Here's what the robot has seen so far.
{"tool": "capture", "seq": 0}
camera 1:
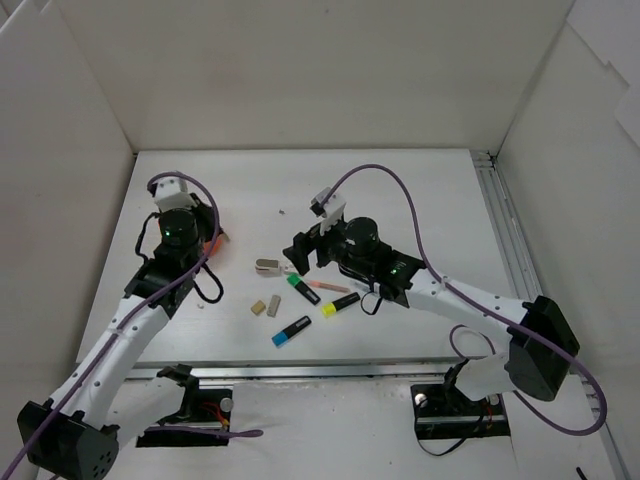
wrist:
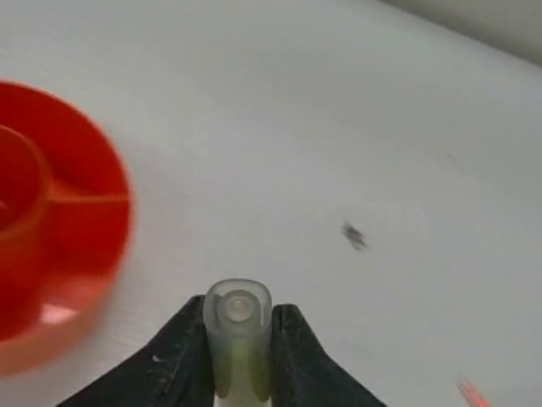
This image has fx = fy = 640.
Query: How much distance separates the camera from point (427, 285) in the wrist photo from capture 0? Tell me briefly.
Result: The camera is 0.488m from point (427, 285) in the wrist photo from capture 0.
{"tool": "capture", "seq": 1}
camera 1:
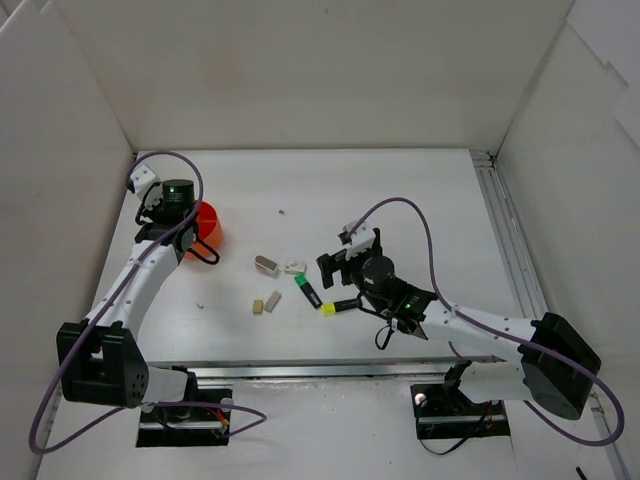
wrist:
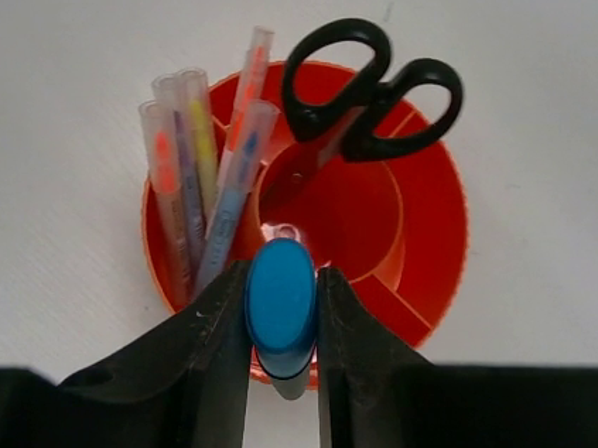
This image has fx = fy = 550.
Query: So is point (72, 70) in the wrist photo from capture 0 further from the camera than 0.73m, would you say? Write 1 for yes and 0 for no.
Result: 0
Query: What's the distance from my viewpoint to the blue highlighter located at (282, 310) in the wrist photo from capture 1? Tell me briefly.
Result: 0.115m.
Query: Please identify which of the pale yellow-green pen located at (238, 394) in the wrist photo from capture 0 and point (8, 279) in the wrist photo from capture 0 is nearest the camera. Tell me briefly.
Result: The pale yellow-green pen located at (238, 394) in the wrist photo from capture 0, I think.
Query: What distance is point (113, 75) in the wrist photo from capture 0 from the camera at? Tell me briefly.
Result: Depth: 0.485m.
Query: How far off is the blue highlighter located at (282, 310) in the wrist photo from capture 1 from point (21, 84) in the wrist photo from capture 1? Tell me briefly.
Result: 0.276m or so.
